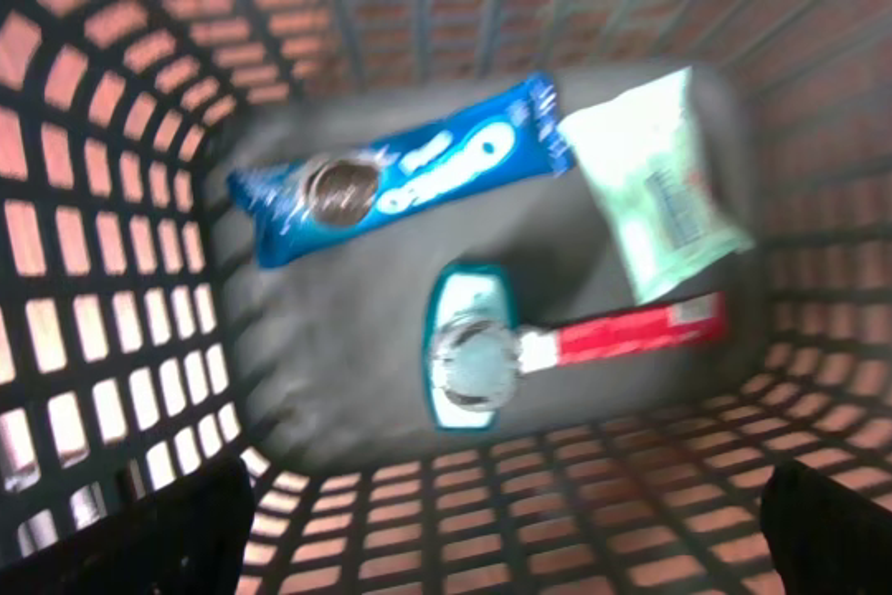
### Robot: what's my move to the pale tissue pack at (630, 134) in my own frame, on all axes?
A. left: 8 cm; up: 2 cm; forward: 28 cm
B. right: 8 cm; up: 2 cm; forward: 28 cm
B

